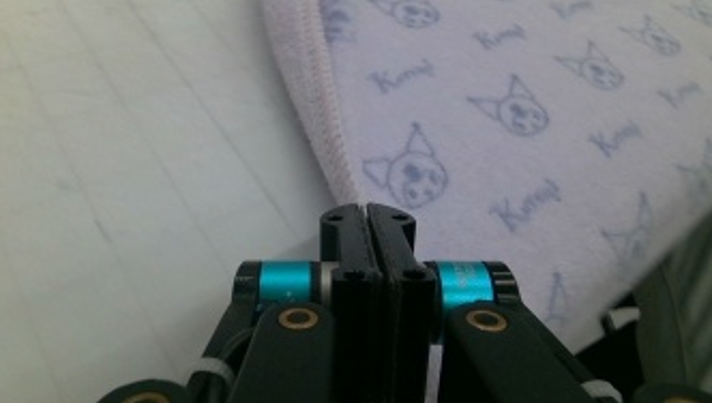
From the look of it, the spot at (x=161, y=144) is 12 cm from the camera.
From the look of it, the spot at (x=363, y=326) is 8 cm from the camera.
From the look of it, the spot at (x=269, y=271) is 8 cm from the camera.
From the look of it, the spot at (x=69, y=7) is 15 cm from the camera.
From the look of it, the spot at (x=429, y=106) is 16 cm from the camera.
From the look of it, the spot at (x=65, y=316) is 9 cm from the camera.
In this image, the depth of the spot at (x=129, y=110) is roughly 13 cm.
